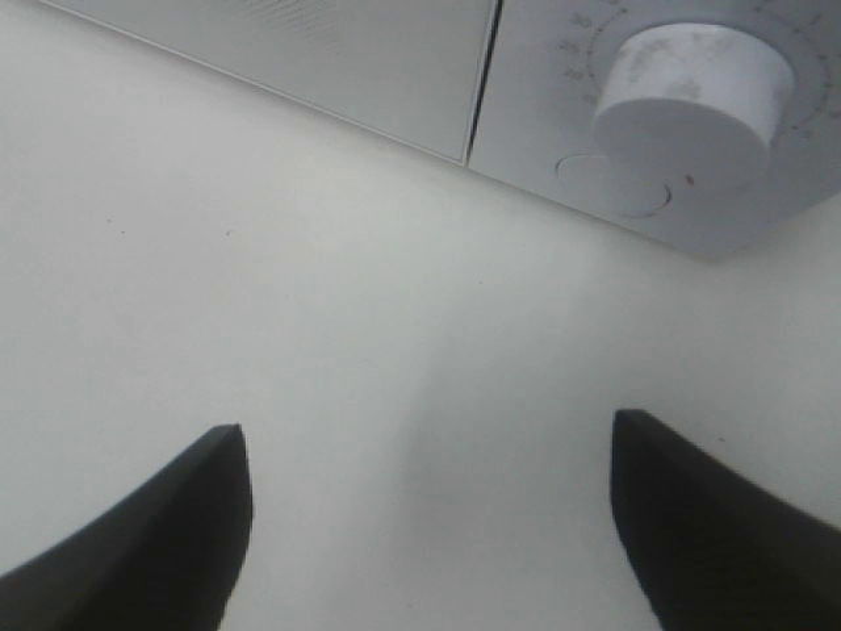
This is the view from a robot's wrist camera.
Prompt: Alignment to the timer knob located at <690, 111>, two components please: lateral and vertical. Reply in plain English.
Response: Aligning the claw with the timer knob located at <690, 111> in the tool frame takes 51 mm to the right and 59 mm up.

Prompt: Distance the end effector must still advance to come level with the timer knob located at <690, 111>? Reply in plain English.
Response: The along-axis distance from the fingertips to the timer knob located at <690, 111> works out to 26 mm.

Prompt: How far sideways must you move the gripper to be aligned with the round button located at <597, 187>? Reply in plain English.
Response: The side offset from the fingertips to the round button located at <597, 187> works out to 58 mm to the right.

Prompt: What's the camera's distance to the round button located at <597, 187>? Reply in plain English.
Response: The round button located at <597, 187> lies at roughly 207 mm from the camera.

